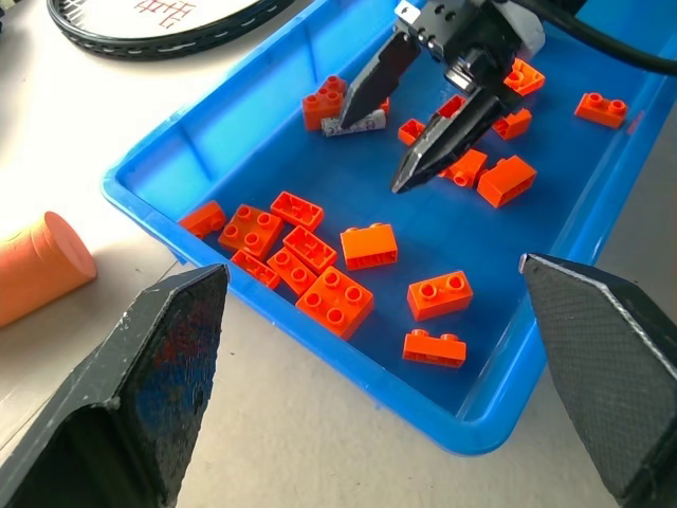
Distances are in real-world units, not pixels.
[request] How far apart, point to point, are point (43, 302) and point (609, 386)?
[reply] Around 10.8in.
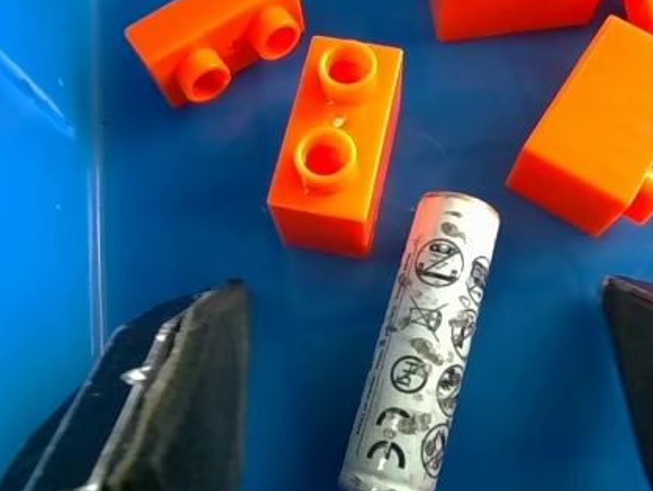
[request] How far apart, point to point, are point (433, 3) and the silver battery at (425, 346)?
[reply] Around 2.8in.
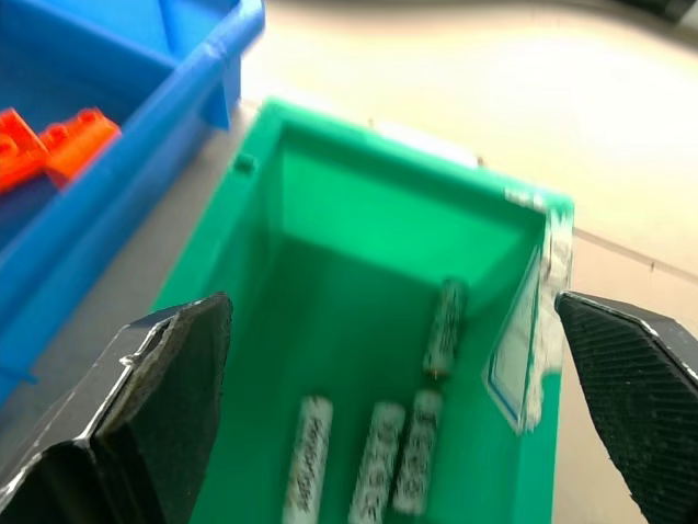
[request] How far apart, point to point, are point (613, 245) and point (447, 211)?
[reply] Around 5.7in.
